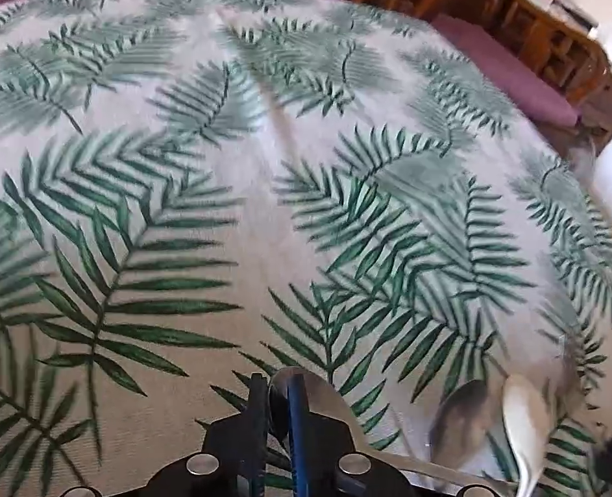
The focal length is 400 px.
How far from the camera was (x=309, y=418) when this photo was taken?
3.76 inches

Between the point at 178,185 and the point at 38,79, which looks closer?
the point at 178,185

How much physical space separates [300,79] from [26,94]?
213 mm

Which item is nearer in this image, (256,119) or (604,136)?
(256,119)

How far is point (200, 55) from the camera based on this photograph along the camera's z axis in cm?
29.5

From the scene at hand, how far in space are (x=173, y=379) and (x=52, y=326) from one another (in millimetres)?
58

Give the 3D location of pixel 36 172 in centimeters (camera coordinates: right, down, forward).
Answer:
(-14.8, -4.6, 18.3)

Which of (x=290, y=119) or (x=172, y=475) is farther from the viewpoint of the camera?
(x=290, y=119)

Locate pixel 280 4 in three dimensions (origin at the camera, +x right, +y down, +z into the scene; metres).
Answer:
(-0.025, -0.301, 0.425)

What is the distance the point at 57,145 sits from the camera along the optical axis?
0.650 ft

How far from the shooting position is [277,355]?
162 millimetres

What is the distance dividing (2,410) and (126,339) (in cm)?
6.2

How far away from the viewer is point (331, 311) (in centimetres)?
18.3

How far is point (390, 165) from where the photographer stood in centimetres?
26.7

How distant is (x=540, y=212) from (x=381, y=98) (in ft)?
0.551

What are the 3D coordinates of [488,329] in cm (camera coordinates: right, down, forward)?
(10.3, 4.3, 20.5)

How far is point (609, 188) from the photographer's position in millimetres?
1361

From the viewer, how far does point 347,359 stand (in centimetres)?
17.0

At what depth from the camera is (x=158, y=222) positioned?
0.182 meters

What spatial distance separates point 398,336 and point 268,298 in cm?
6.5

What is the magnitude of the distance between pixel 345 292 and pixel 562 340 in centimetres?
15.8

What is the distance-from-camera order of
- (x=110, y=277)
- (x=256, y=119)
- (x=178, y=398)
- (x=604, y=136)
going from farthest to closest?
(x=604, y=136)
(x=256, y=119)
(x=110, y=277)
(x=178, y=398)

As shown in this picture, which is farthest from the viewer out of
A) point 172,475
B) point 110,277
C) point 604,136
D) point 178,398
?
point 604,136
